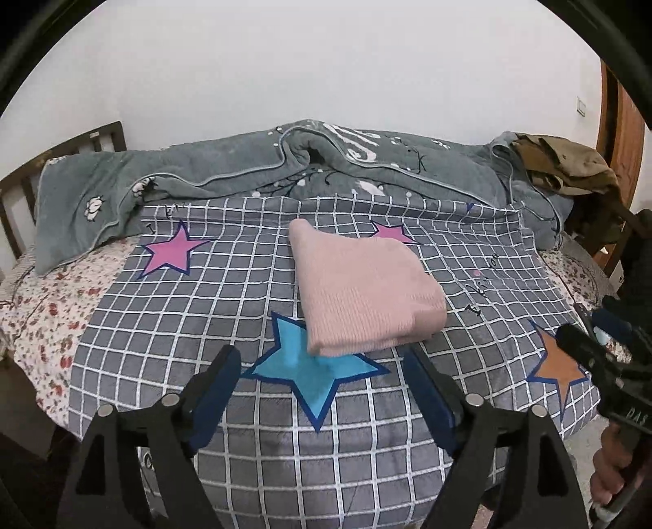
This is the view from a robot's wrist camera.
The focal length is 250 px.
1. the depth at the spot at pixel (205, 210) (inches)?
Looks like 19.4 in.
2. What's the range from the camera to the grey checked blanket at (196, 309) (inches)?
Approximately 13.6 in.
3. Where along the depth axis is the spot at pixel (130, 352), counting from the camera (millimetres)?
271 mm, roughly.
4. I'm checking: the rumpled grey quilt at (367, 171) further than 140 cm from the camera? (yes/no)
no
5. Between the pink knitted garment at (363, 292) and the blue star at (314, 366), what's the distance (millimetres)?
The distance is about 108 mm.
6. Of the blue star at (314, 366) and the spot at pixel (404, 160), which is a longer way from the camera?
The spot at pixel (404, 160) is the more distant one.
